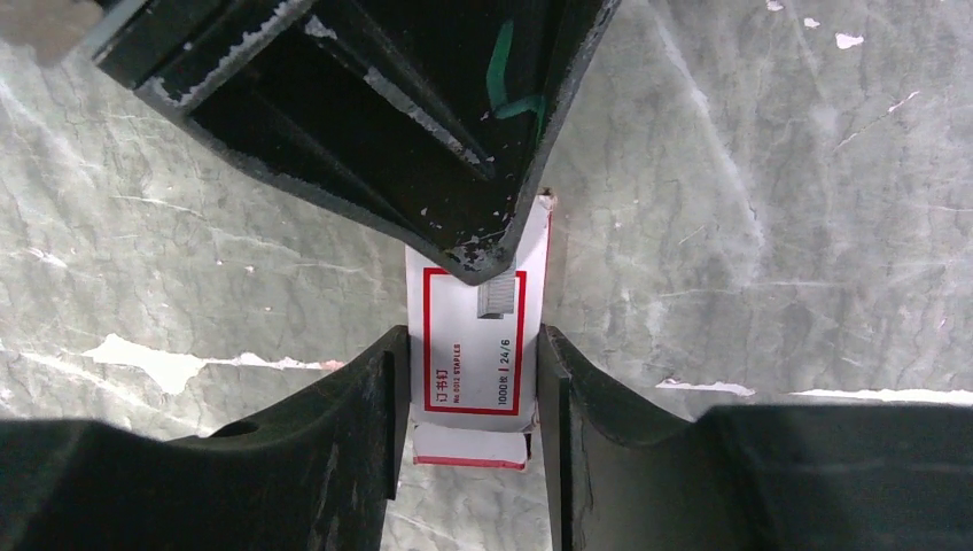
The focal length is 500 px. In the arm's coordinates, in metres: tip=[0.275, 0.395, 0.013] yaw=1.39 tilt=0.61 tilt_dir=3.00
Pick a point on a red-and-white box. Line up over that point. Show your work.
Red-and-white box: pixel (474, 324)
Going straight down, the gripper lands at: (476, 335)
Error right in the image ≈ 0.001 m
Error up in the image ≈ 0.008 m
Image right, in the arm's axes = (cos(yaw), sin(yaw)) = (cos(1.39), sin(1.39)) = (0.180, 0.984)
Image up, in the arm's axes = (-sin(yaw), cos(yaw)) = (-0.984, 0.180)
Move = error right * image right + error up * image up = 0.001 * (0.180, 0.984) + 0.008 * (-0.984, 0.180) = (-0.008, 0.002) m
New position = tip + move = (0.275, 0.395) + (-0.008, 0.002) = (0.267, 0.397) m
Distance to move = sqrt((-0.008)^2 + 0.002^2) = 0.008 m
Lined up before moving (within 0.02 m)? 0.008 < 0.02, so yes
